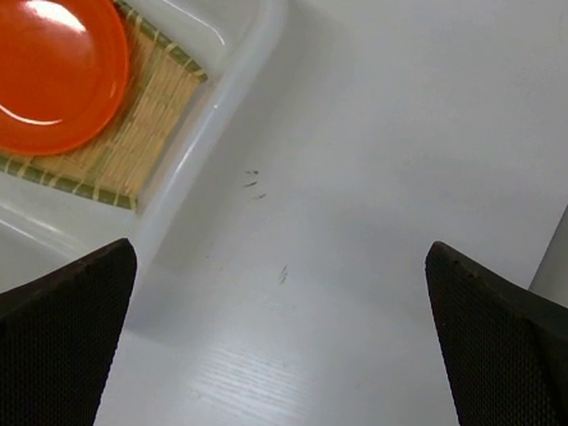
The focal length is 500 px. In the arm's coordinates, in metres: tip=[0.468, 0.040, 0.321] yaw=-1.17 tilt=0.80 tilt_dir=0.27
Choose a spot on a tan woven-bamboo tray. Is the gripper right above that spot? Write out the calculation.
Tan woven-bamboo tray: pixel (106, 170)
Where the gripper would land: (248, 179)
Error right in the image ≈ -0.113 m
Error up in the image ≈ 0.009 m
Image right, in the arm's axes = (cos(yaw), sin(yaw)) = (cos(-1.17), sin(-1.17)) = (0.390, -0.921)
Image up, in the arm's axes = (-sin(yaw), cos(yaw)) = (0.921, 0.390)
Move = error right × image right + error up × image up = -0.113 × (0.390, -0.921) + 0.009 × (0.921, 0.390) = (-0.036, 0.108) m
Target = tip + move = (0.468, 0.040) + (-0.036, 0.108) = (0.432, 0.148) m
Distance to move = √((-0.036)² + 0.108²) = 0.114 m
Lined up (within 0.02 m)? 0.114 ≥ 0.02, so no
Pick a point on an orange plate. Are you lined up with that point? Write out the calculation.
Orange plate: pixel (30, 49)
Where the gripper would land: (248, 179)
Error right in the image ≈ -0.170 m
Error up in the image ≈ 0.104 m
Image right, in the arm's axes = (cos(yaw), sin(yaw)) = (cos(-1.17), sin(-1.17)) = (0.390, -0.921)
Image up, in the arm's axes = (-sin(yaw), cos(yaw)) = (0.921, 0.390)
Move = error right × image right + error up × image up = -0.170 × (0.390, -0.921) + 0.104 × (0.921, 0.390) = (0.029, 0.197) m
Target = tip + move = (0.468, 0.040) + (0.029, 0.197) = (0.497, 0.237) m
Distance to move = √(0.029² + 0.197²) = 0.199 m
Lined up (within 0.02 m)? 0.199 ≥ 0.02, so no
